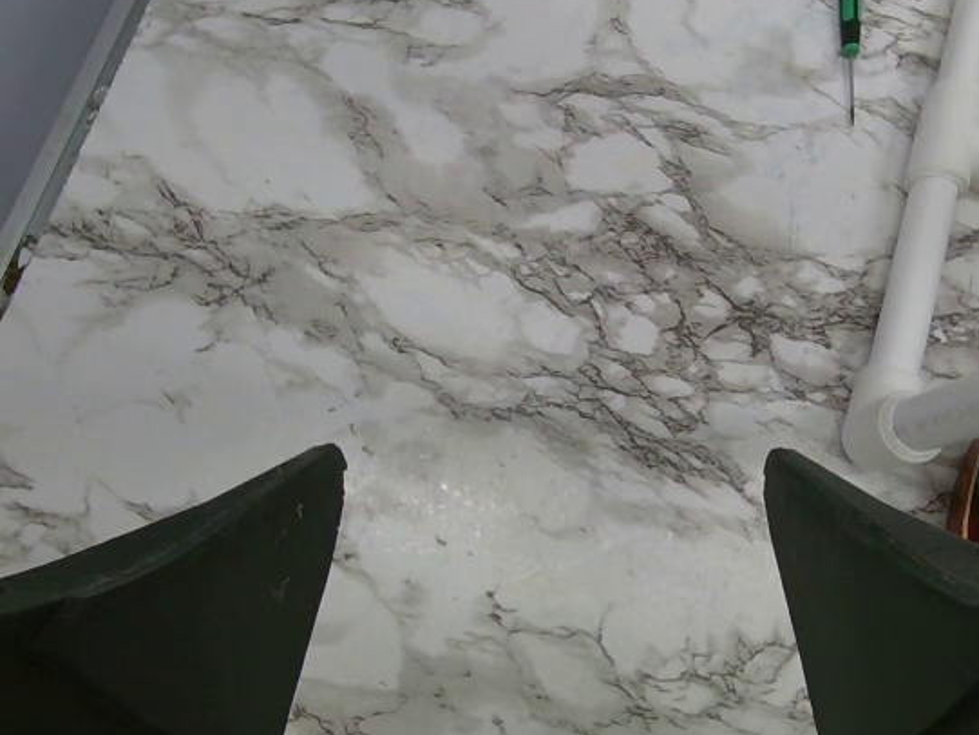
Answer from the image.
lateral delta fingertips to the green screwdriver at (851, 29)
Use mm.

171 millimetres to the right

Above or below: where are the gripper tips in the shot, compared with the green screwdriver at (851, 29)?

below

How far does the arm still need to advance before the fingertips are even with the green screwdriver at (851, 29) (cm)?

around 35.9 centimetres

